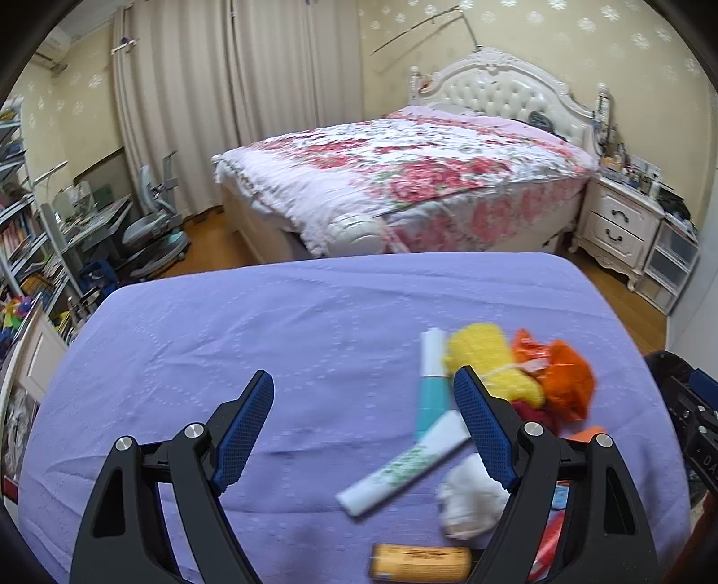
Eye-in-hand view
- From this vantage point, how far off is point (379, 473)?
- 14.0cm
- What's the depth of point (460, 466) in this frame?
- 12.4cm
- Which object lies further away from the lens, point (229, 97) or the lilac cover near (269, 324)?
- point (229, 97)
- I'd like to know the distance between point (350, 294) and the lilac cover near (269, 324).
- 8.6cm
